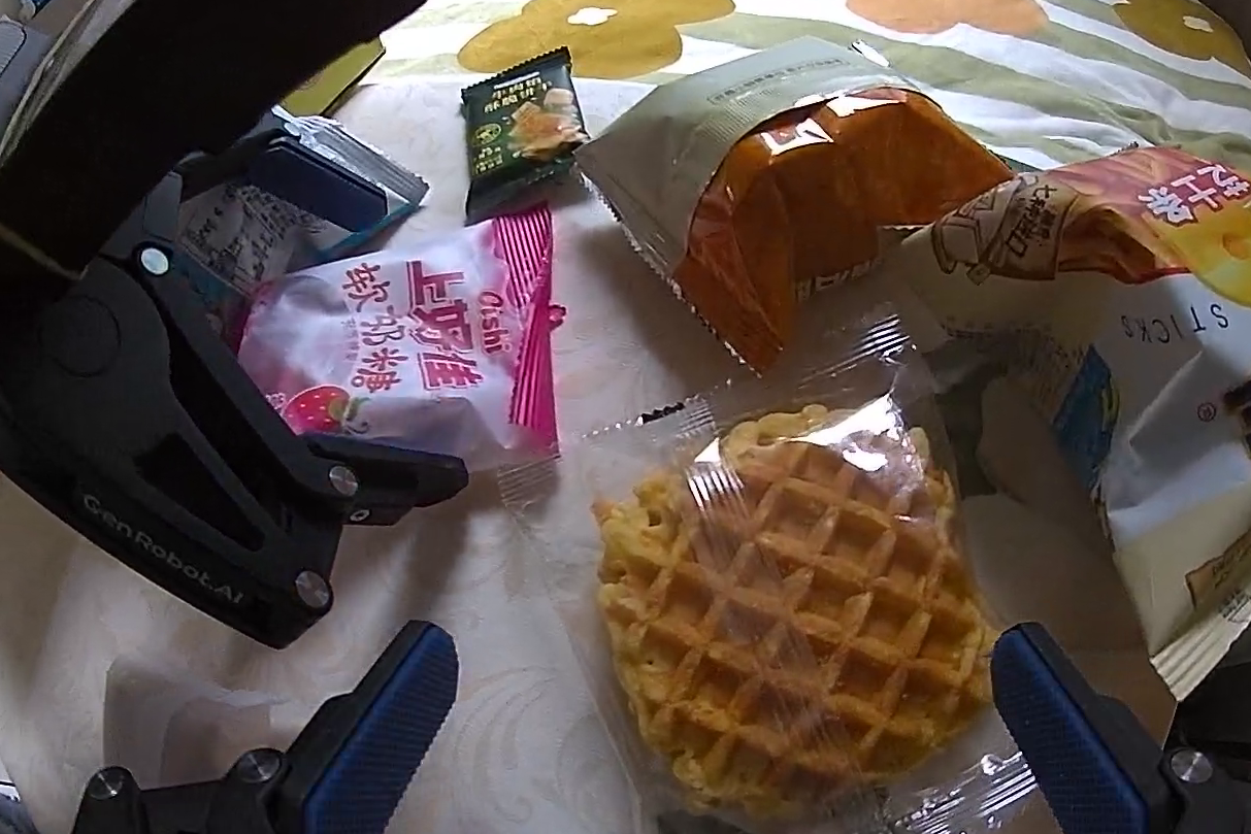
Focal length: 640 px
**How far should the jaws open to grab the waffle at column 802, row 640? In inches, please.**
The true width of the waffle at column 802, row 640 is 3.0 in.

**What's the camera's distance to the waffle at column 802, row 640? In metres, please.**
The waffle at column 802, row 640 lies at roughly 0.121 m from the camera.

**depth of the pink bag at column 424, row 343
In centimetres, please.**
The pink bag at column 424, row 343 has a depth from the camera of 16.9 cm.

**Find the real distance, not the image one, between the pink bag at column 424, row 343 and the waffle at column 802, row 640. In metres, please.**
Straight-line distance, the pink bag at column 424, row 343 to the waffle at column 802, row 640: 0.133 m.

